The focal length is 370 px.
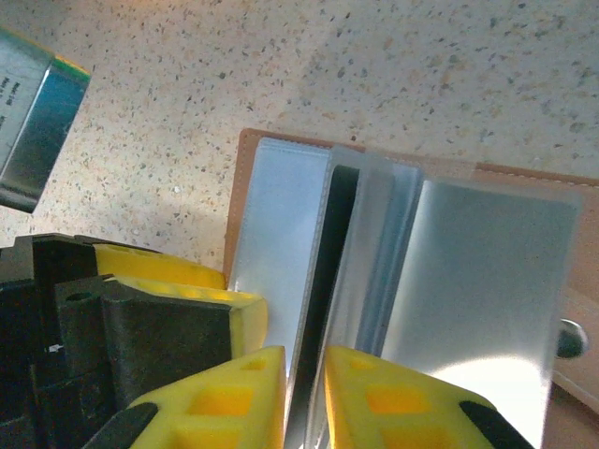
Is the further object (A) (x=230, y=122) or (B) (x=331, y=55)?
(A) (x=230, y=122)

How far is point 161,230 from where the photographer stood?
20.1 centimetres

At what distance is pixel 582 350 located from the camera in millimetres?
110

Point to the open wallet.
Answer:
(487, 281)

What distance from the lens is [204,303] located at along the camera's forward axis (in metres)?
0.112

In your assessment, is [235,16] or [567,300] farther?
[235,16]

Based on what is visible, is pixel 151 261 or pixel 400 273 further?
pixel 151 261

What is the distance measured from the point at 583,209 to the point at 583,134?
0.076 ft

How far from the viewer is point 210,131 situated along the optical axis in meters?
0.182

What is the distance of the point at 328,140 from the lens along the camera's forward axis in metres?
0.151

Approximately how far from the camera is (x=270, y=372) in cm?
7.5

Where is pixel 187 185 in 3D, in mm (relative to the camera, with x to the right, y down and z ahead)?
(-59, -22, 191)

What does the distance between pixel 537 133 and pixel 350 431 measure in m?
0.112

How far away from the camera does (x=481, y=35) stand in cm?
12.4

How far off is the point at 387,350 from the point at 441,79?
9.8cm

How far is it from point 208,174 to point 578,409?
17.2 centimetres

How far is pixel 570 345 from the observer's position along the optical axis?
0.366ft

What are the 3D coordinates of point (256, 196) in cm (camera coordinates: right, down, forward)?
(-1.9, -1.3, 15.6)
